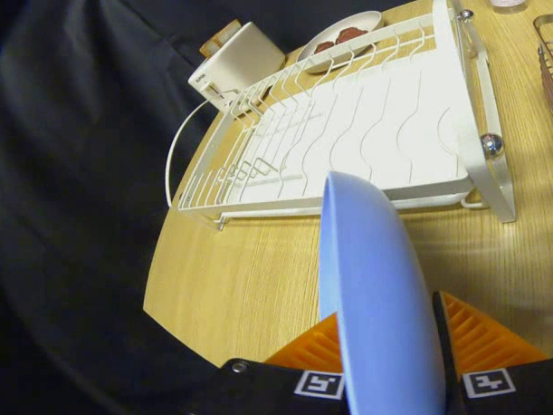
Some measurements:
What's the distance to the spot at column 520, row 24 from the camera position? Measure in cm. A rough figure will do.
20 cm
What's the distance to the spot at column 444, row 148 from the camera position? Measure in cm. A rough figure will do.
22 cm
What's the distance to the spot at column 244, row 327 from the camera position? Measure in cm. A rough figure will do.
33 cm
